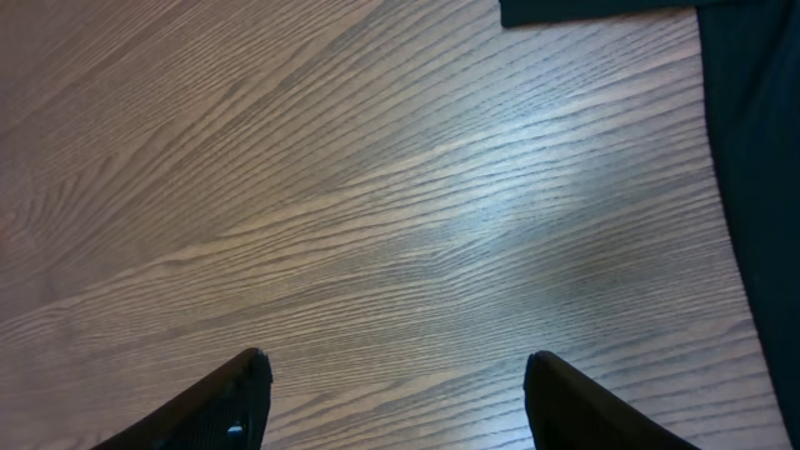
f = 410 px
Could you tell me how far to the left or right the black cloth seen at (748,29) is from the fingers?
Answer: Roughly 193 millimetres right for the black cloth.
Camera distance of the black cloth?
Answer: 222 millimetres, roughly.
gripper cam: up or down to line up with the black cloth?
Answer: It has to go up to point at the black cloth.
